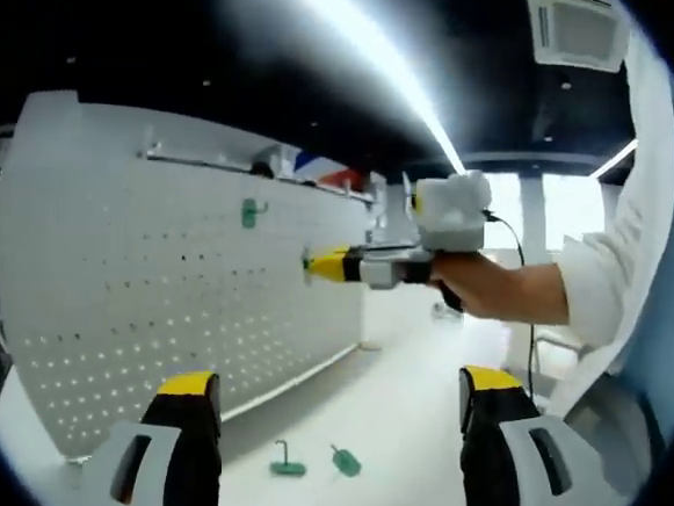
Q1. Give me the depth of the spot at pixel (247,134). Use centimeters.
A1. It's 294.5 cm away.

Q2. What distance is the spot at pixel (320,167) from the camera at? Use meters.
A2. Roughly 4.131 m from the viewpoint.

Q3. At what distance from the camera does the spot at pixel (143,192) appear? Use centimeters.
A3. The depth is 20.9 cm.

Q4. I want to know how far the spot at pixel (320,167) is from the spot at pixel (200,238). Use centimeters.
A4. Best guess: 412.7 cm.

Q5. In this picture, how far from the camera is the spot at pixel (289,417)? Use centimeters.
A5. About 32.2 cm.

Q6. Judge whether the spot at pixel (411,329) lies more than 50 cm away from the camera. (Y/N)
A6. Y

